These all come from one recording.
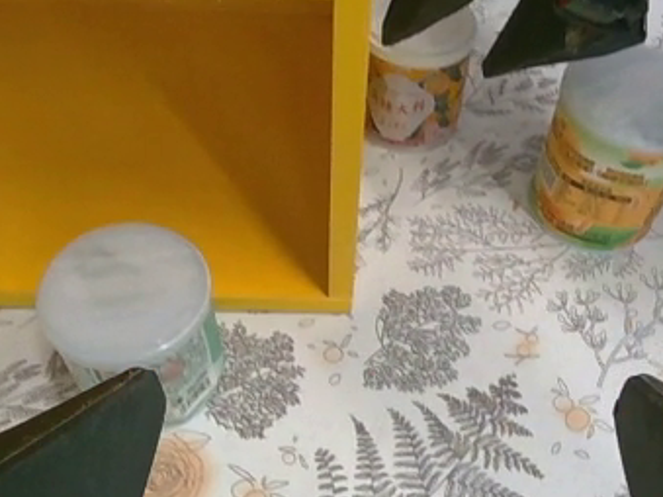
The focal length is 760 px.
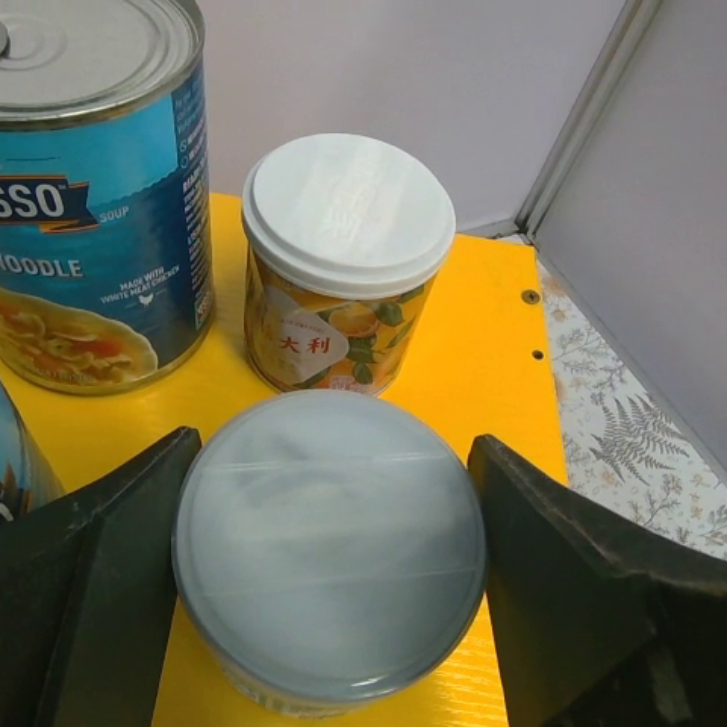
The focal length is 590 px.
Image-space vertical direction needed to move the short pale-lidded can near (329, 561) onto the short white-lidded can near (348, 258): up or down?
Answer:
up
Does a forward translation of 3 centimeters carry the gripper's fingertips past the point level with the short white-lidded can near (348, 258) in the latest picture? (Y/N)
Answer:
N
